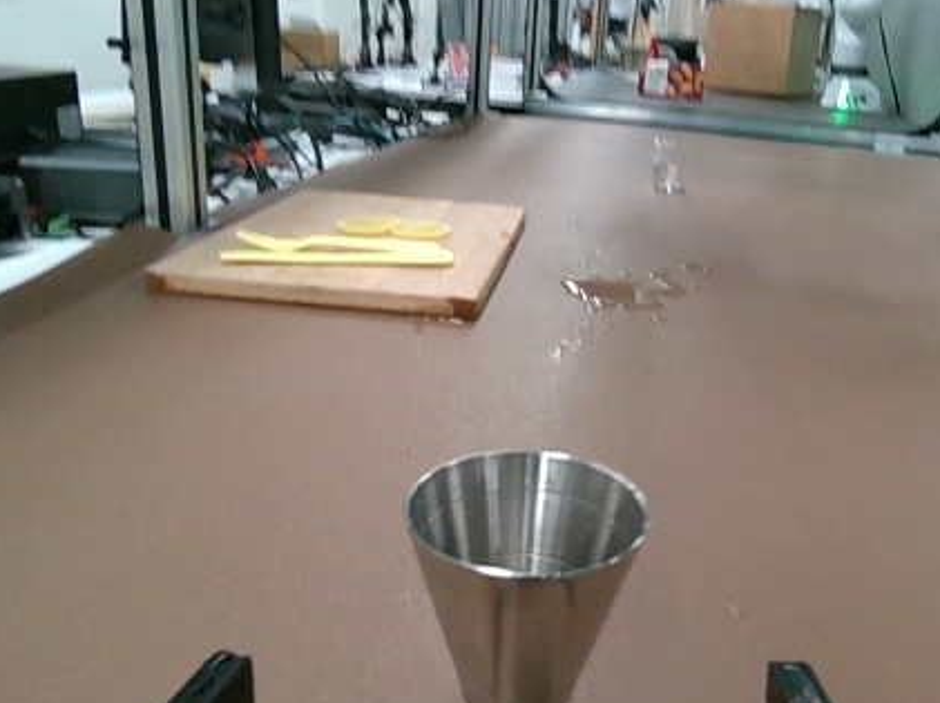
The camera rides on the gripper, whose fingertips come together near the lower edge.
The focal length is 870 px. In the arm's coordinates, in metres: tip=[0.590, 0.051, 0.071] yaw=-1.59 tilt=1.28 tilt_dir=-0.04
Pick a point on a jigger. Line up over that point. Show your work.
Jigger: pixel (525, 630)
Where the gripper would land: (513, 675)
Gap right in the picture ~ 0.002 m
Gap up in the picture ~ -0.002 m
Picture right, in the arm's axes = (cos(yaw), sin(yaw)) = (cos(-1.59), sin(-1.59)) = (-0.019, -1.000)
Picture up, in the arm's axes = (-sin(yaw), cos(yaw)) = (1.000, -0.019)
Move = gap right * picture right + gap up * picture up = 0.002 * (-0.019, -1.000) + (-0.002) * (1.000, -0.019) = (-0.002, -0.002) m
Target = tip + move = (0.590, 0.051) + (-0.002, -0.002) = (0.588, 0.049) m
Length of the move = sqrt((-0.002)**2 + (-0.002)**2) = 0.003 m
Lined up before the move (within 0.02 m)? 0.003 < 0.02, so yes
